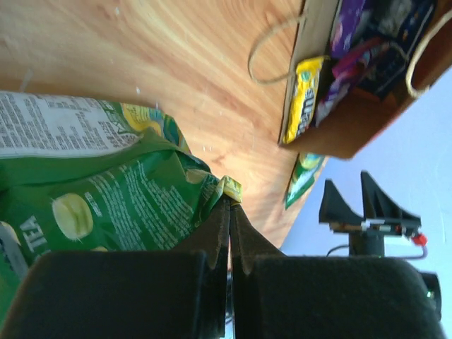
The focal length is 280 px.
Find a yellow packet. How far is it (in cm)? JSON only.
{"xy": [308, 68], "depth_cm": 36.4}
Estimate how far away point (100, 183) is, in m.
0.129
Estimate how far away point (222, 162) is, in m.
0.332
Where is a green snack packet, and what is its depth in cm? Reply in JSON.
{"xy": [308, 164], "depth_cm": 52.4}
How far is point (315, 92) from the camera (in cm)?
39.3
